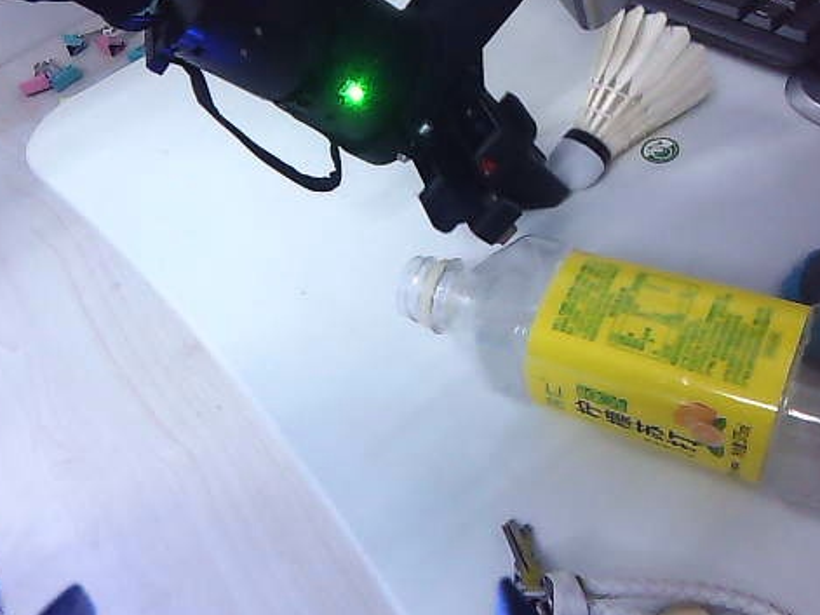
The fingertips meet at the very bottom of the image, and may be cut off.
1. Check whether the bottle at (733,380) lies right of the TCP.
Yep
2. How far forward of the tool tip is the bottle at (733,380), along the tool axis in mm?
141 millimeters
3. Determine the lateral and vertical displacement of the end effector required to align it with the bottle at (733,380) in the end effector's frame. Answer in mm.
Right: 122 millimeters, down: 78 millimeters
